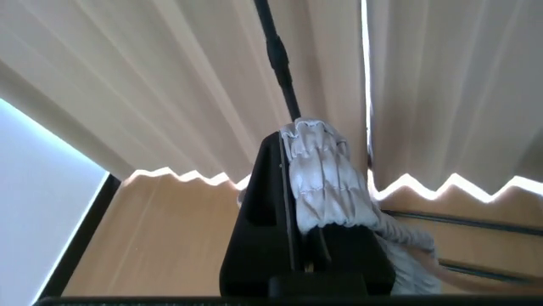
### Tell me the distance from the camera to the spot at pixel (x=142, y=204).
147.1cm

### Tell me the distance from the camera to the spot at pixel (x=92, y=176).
140.7cm

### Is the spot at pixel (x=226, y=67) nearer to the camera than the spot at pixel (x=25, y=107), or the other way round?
the spot at pixel (x=226, y=67)

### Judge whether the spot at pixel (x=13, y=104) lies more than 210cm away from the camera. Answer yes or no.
no

